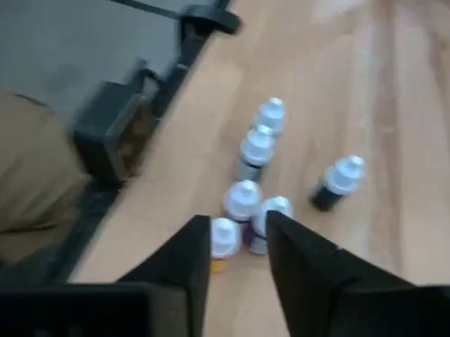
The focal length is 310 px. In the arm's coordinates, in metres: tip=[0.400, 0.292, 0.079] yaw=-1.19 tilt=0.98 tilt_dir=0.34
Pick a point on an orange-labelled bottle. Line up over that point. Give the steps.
Orange-labelled bottle: at (225, 233)
Where the gripper would land: (221, 283)
Error right in the image ≈ -0.002 m
Error up in the image ≈ 0.012 m
Image right, in the arm's axes = (cos(yaw), sin(yaw)) = (cos(-1.19), sin(-1.19)) = (0.372, -0.928)
Image up, in the arm's axes = (-sin(yaw), cos(yaw)) = (0.928, 0.372)
Move = error right · image right + error up · image up = -0.002 · (0.372, -0.928) + 0.012 · (0.928, 0.372) = (0.010, 0.006) m
Target = tip + move = (0.400, 0.292) + (0.010, 0.006) = (0.410, 0.298) m
Distance to move = √(0.010² + 0.006²) = 0.012 m
Lined up to begin with (within 0.02 m)? 0.012 < 0.02, so yes
